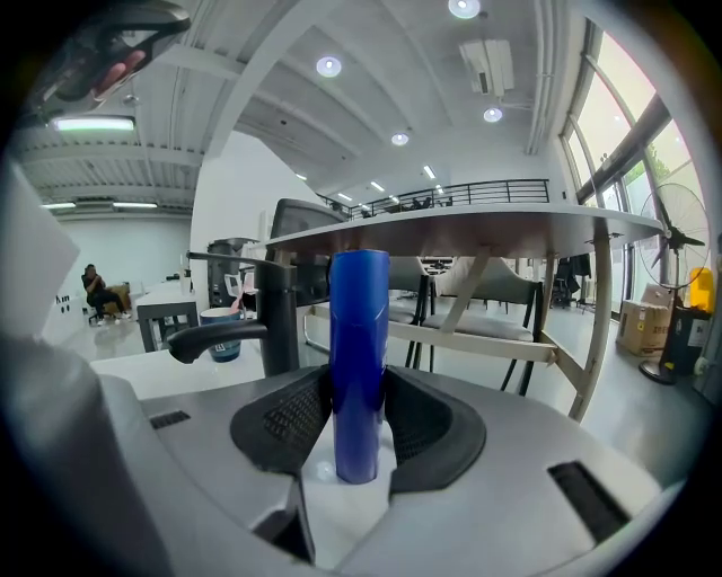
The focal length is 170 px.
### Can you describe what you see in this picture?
A gripper holds a blue cylindrical object beside a dark faucet, in a bright, high-ceilinged room with tables, chairs, a standing fan and large windows.

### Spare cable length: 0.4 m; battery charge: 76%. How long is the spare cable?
0.4 m

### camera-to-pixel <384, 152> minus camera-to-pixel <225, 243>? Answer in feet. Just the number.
12.0

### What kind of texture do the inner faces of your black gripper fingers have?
A mesh-like grid of small holes

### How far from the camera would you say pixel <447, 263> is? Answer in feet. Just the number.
16.2

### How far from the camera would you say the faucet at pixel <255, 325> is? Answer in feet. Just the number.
0.5

